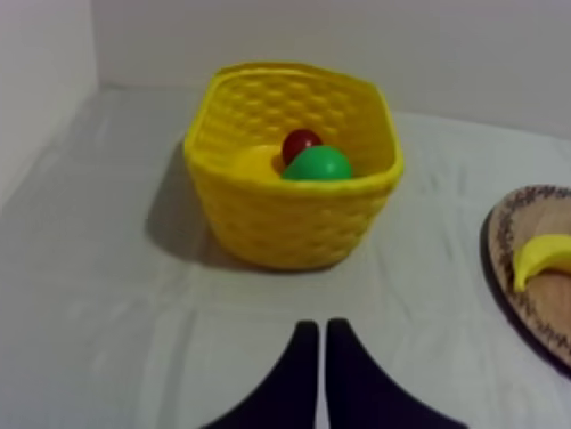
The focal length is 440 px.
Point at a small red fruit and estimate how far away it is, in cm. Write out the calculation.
Position in the image: (300, 143)
Endpoints: (282, 153), (314, 133)
Size in the image = √((314 − 282)² + (153 − 133)²) = 38 px
Real size ≈ 4.2 cm
Depth = focal length × real size ÷ size in the image = 440 × 4.2 ÷ 38 = 48.6 cm
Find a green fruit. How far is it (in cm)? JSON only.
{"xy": [317, 167], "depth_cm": 42.7}
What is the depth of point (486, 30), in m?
0.59
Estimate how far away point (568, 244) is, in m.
0.41
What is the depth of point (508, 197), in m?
0.50
